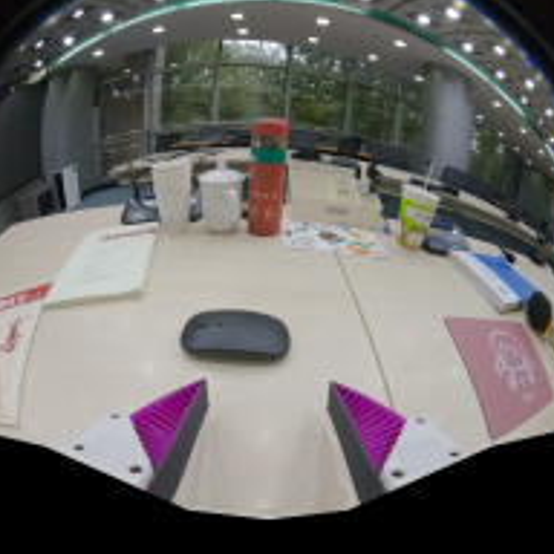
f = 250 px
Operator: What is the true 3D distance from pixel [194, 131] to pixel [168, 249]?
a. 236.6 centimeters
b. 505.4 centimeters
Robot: b.
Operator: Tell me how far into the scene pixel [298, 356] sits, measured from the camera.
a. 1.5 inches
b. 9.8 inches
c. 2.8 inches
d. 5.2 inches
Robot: b.
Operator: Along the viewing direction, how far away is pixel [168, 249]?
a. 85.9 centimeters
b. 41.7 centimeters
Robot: b.
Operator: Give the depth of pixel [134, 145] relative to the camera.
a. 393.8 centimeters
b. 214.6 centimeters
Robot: a.
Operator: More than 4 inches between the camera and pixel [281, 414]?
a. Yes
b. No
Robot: a.
